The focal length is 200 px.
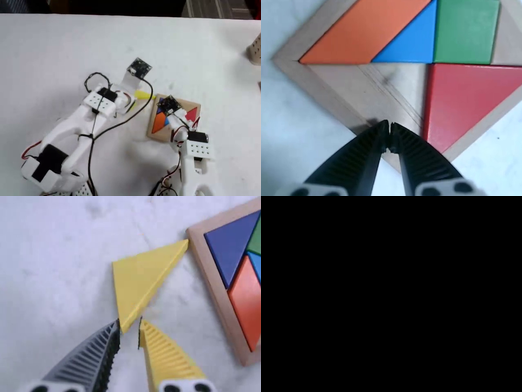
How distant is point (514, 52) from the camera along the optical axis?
129 millimetres

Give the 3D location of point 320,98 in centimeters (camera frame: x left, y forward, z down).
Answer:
(4.2, 11.9, 0.0)

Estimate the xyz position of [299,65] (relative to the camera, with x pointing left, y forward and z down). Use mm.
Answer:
(49, 109, -17)

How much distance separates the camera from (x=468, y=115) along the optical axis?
131mm

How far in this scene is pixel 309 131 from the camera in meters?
0.124

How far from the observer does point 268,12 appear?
0.348ft

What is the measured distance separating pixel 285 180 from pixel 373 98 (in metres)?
0.077

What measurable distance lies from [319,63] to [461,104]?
0.090m

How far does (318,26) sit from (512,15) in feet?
0.384

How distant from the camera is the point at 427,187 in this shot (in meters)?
0.073

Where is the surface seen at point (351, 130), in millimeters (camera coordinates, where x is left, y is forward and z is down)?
(25, 127, 21)

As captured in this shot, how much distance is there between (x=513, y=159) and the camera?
15.2 centimetres

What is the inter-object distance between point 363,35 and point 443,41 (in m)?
0.046

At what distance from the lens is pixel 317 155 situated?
5.03 inches

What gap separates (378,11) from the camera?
0.105m

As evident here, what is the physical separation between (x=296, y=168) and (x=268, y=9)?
9.4cm

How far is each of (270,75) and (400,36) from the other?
76mm

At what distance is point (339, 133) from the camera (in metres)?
0.128
